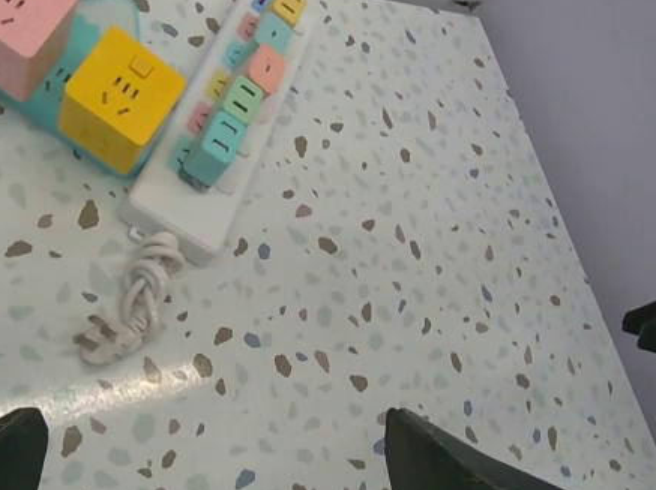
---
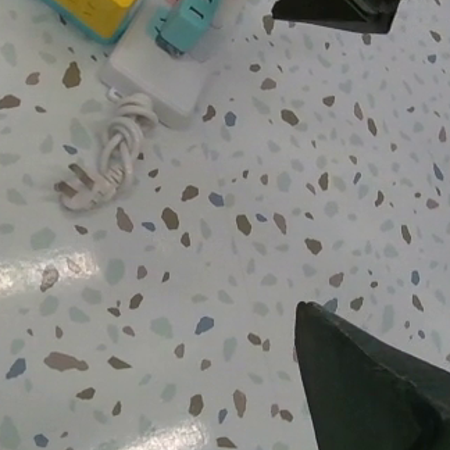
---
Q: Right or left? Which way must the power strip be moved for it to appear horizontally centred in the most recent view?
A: right
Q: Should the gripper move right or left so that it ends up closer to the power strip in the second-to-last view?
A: left
